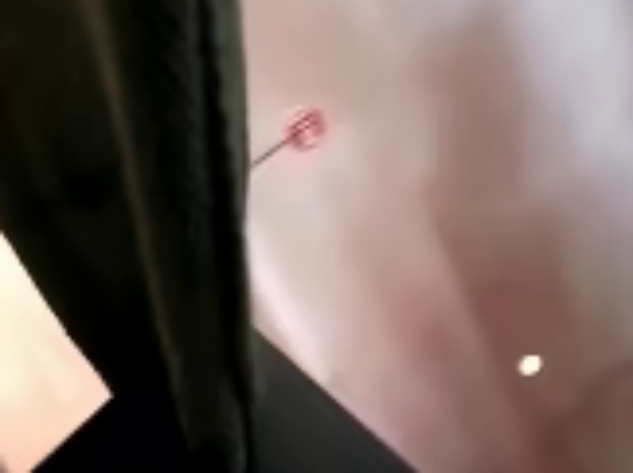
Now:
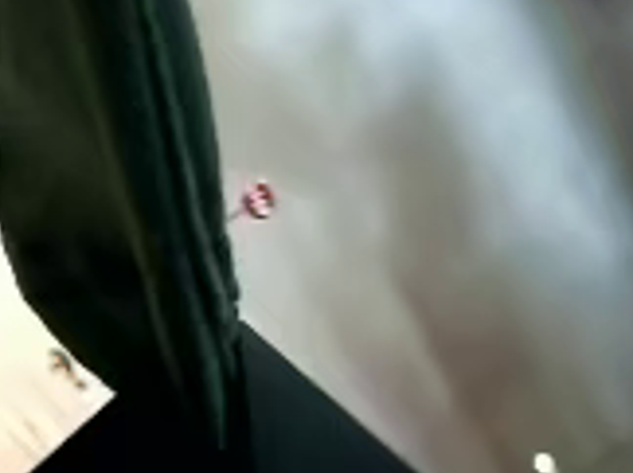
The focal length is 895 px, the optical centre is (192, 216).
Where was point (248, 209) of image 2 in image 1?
[293, 139]
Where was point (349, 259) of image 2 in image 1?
[397, 195]
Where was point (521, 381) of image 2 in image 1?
[563, 325]
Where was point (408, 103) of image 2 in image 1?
[475, 23]
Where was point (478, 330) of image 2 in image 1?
[525, 272]
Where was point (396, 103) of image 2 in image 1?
[462, 23]
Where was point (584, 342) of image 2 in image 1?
[632, 285]
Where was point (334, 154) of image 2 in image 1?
[389, 79]
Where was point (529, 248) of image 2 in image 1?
[587, 185]
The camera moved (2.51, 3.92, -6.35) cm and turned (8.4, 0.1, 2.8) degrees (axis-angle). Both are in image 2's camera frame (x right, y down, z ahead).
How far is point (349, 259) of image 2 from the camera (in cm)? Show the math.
Same point in image 1: (397, 195)
Lens distortion: small
Without the rotation = (397, 195) rotated by (-8.4, -0.1, -2.8) degrees = (399, 317)
Disparity in y = 317 − 259 = 58 px
Pixels from centre = 317 − 216 = 101 px
Depth = (focal length × move down − pixels from centre × move ahead) / disparity = (895 × 3.92 − 101 × (-6.35)) / 58 = (3508.4 − (-641.35)) / 58 = 4149.75 / 58 = 71.5 cm
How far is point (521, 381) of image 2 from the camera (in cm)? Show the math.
Same point in image 1: (563, 325)
Lens distortion: small
Without the rotation = (563, 325) rotated by (-8.4, -0.1, -2.8) degrees = (580, 442)
Disparity in y = 442 − 381 = 61 px
Pixels from centre = 442 − 216 = 226 px
Depth = (focal length × move down − pixels from centre × move ahead) / disparity = (895 × 3.92 − 226 × (-6.35)) / 61 = (3508.4 − (-1435.1)) / 61 = 4943.5 / 61 = 81.0 cm
